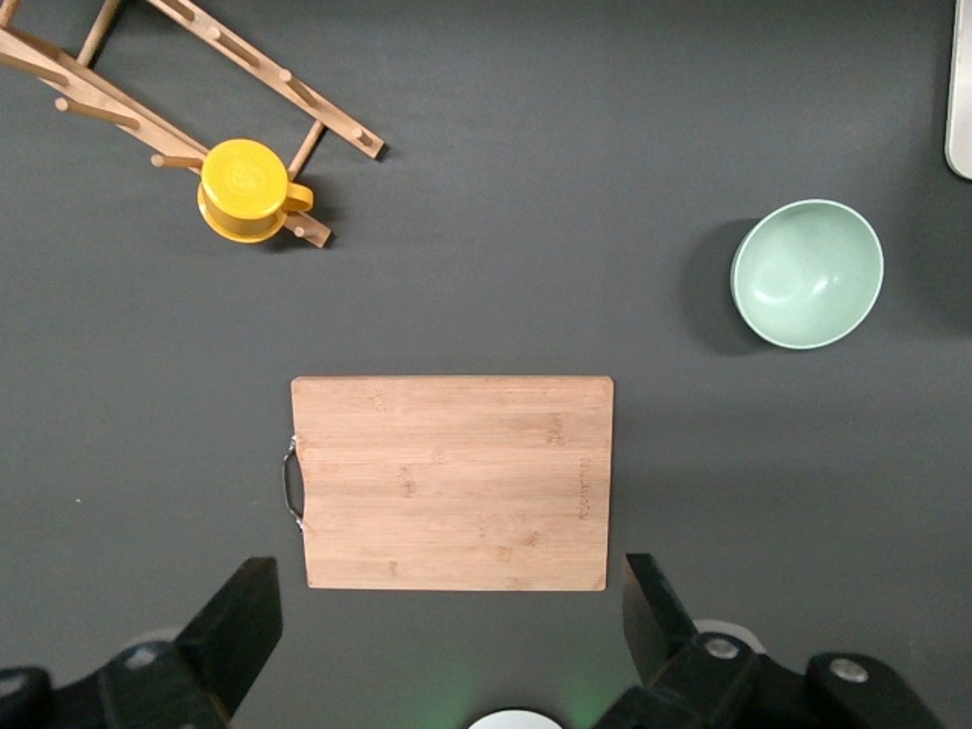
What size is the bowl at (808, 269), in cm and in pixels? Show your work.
True span ≈ 13.2 cm
Edges: (758, 224), (859, 324)
Span in pixels = sqrt((859 - 758)^2 + (324 - 224)^2) = 142 px
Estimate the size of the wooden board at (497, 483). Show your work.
True span ≈ 32.4 cm
Edges: (304, 483), (608, 483)
Span in pixels = 608 - 304 = 304 px
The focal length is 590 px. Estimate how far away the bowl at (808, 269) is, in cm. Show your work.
Depth = focal length * true span / span in pixels = 590 * 13.2 / 142 = 54.8 cm
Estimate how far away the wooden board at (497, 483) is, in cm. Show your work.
Depth = focal length * true span / span in pixels = 590 * 32.4 / 304 = 62.9 cm
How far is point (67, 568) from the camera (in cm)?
67.1
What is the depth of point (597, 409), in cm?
60.3
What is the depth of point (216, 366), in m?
0.620
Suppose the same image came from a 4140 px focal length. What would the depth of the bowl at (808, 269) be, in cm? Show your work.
Depth = focal length * true span / span in pixels = 4140 * 13.2 / 142 = 384.8 cm
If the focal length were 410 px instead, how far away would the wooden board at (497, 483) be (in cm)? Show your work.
Depth = focal length * true span / span in pixels = 410 * 32.4 / 304 = 43.7 cm
